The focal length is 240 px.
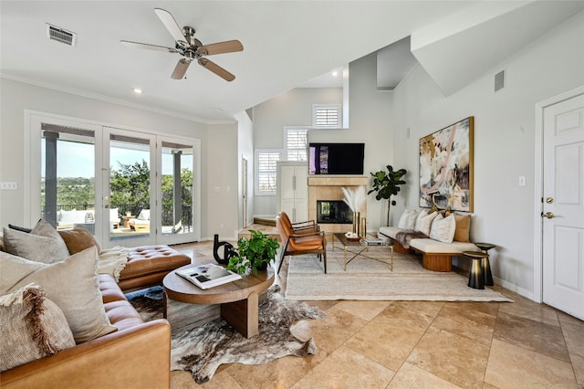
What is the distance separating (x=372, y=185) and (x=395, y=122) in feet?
5.33

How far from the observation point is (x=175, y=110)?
482cm

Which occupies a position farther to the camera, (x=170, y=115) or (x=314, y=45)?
(x=170, y=115)

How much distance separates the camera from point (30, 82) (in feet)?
11.2

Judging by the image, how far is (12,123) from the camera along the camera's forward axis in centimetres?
329

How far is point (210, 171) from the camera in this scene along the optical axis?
17.9 ft

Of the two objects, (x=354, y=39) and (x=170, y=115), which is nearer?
(x=354, y=39)

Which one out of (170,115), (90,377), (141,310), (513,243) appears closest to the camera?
(90,377)

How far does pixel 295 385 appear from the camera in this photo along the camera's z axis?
1391mm

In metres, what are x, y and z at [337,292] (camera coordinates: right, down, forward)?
(0.50, 1.09, 2.65)

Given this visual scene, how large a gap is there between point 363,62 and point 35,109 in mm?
6391

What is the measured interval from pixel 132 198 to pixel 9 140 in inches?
66.9

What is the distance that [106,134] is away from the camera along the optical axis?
4.12 m

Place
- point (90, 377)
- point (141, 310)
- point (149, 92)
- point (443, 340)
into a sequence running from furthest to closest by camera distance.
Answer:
point (149, 92) → point (141, 310) → point (443, 340) → point (90, 377)

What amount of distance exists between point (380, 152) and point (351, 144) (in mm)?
773

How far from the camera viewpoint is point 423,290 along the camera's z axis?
2695 mm

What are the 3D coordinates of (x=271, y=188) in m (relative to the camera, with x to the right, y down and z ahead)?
(-0.64, -0.19, 7.53)

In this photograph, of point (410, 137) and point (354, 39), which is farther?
point (410, 137)

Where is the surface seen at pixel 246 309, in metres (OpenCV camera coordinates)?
(-0.35, 0.88, 1.83)

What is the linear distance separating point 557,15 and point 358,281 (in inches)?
127

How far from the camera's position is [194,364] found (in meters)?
1.55

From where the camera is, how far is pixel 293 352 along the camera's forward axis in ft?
5.47

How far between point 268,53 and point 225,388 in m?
3.13
